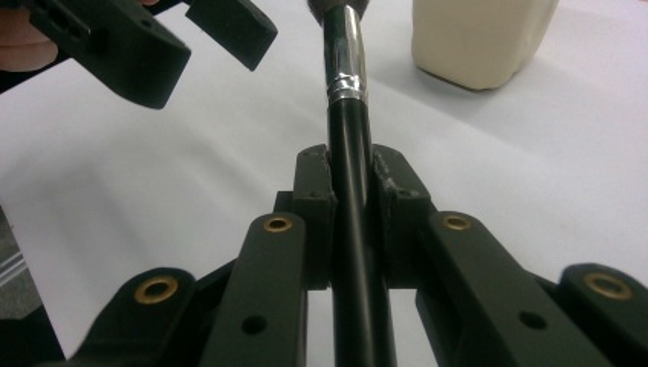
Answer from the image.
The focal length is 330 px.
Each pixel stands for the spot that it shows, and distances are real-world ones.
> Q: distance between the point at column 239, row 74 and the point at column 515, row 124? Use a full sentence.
In the real scene, the point at column 239, row 74 and the point at column 515, row 124 are separated by 24.2 cm, point to point.
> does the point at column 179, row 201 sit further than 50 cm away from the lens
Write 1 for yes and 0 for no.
0
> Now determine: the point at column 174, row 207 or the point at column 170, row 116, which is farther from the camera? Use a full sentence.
Given the point at column 174, row 207 and the point at column 170, row 116, the farther one from the lens is the point at column 170, row 116.
